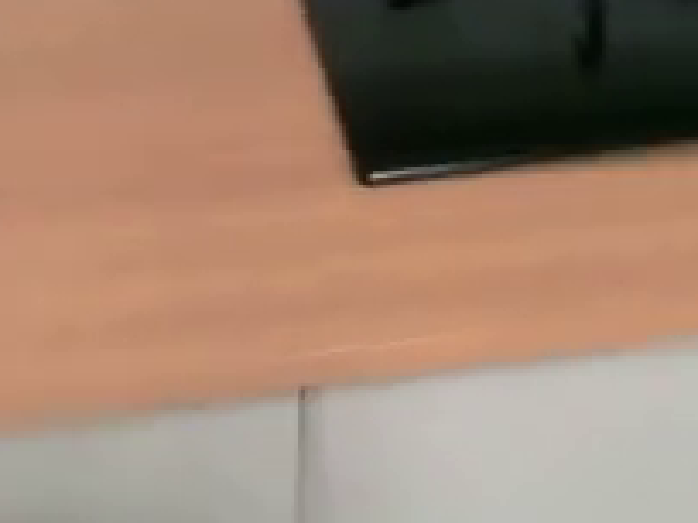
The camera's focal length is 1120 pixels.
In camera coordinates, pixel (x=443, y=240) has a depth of 18.2 in.
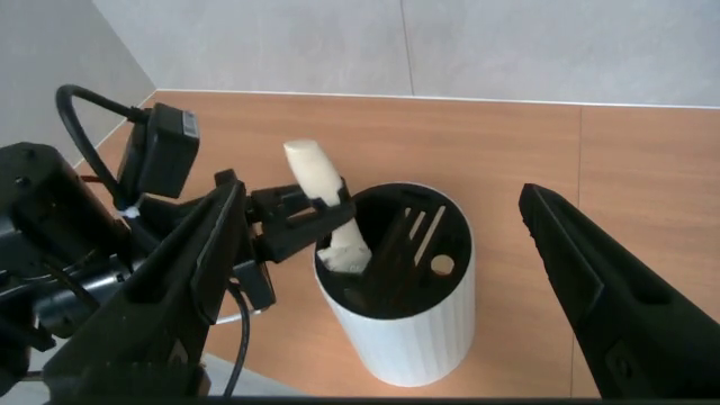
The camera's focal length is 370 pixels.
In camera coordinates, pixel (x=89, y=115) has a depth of 35.4 in.
